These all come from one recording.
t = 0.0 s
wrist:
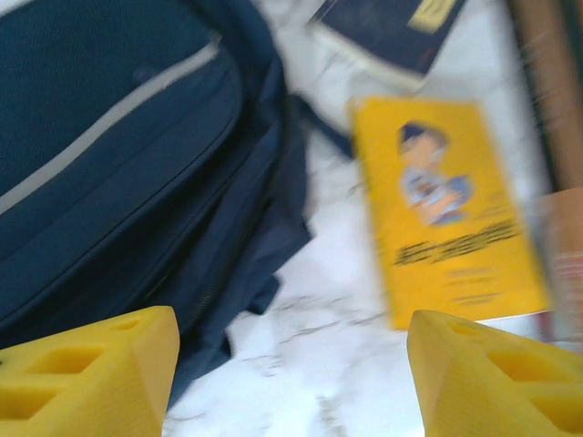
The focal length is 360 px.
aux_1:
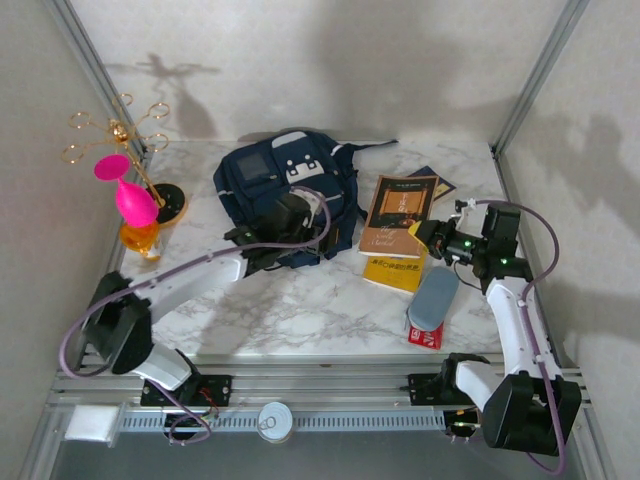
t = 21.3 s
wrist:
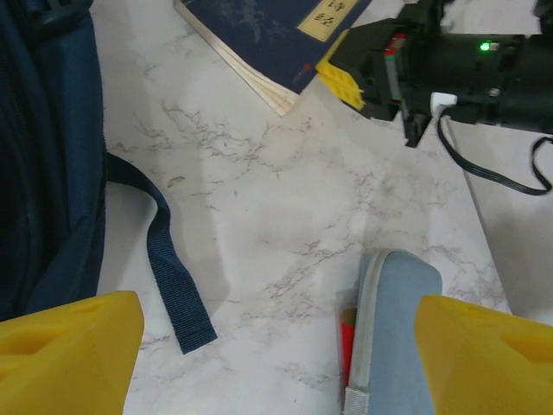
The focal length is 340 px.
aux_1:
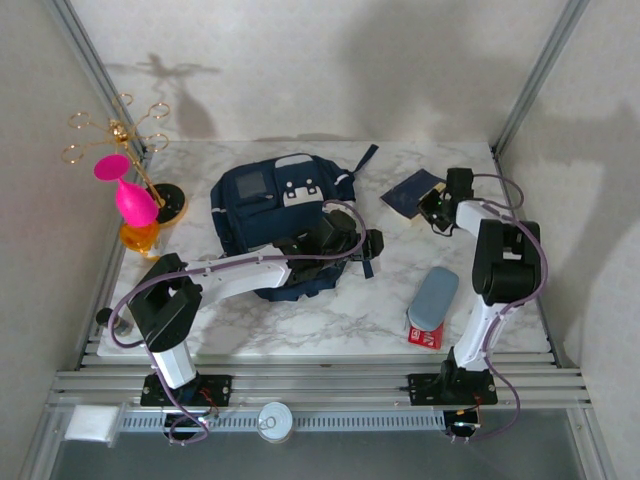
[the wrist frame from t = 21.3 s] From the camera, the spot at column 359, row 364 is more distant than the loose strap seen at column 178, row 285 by 4 centimeters.
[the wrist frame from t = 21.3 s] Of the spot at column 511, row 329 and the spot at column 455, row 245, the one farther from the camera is the spot at column 455, row 245.
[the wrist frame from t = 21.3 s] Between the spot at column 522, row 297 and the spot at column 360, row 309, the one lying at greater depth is the spot at column 522, row 297.
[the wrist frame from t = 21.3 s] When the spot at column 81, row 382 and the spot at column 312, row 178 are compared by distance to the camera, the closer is the spot at column 81, row 382.
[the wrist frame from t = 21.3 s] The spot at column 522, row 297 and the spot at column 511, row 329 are 52 centimeters apart.
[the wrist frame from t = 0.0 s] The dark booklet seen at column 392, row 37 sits 37 centimeters from the camera.
